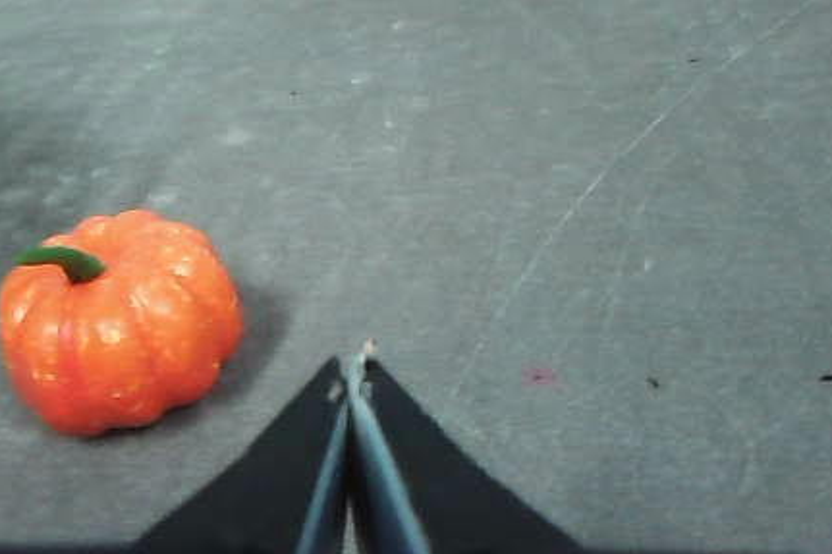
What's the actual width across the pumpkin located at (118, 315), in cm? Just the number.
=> 7.7
